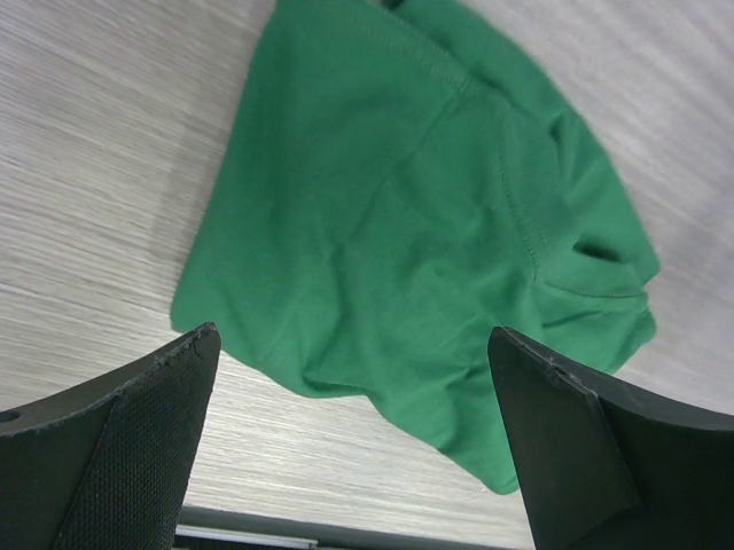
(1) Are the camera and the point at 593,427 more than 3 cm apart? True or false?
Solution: True.
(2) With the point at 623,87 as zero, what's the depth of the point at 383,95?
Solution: Approximately -8.4 cm.
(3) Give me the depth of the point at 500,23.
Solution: Approximately 22.9 cm.
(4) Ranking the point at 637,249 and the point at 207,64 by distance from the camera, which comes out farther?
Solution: The point at 637,249.
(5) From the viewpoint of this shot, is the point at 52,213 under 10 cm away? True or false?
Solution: False.
